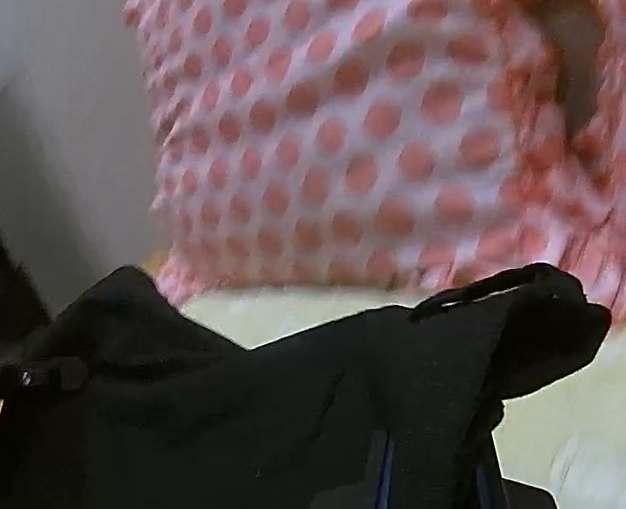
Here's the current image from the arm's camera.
[request] How far is the point at (x=367, y=142) from where the picture was taken? Measure in inches.
[reply] 15.3in
[request] How far is the point at (x=362, y=153) from where the picture was taken? Measure in inches.
[reply] 15.5in
[request] How far is the point at (x=294, y=266) from where the picture was taken? Measure in inches.
[reply] 18.4in
[request] How far is the point at (x=598, y=70) from where the picture was taken? Measure in inches.
[reply] 13.6in
[request] How far is the point at (x=59, y=460) from where the picture was taken? Measure in inches.
[reply] 8.8in
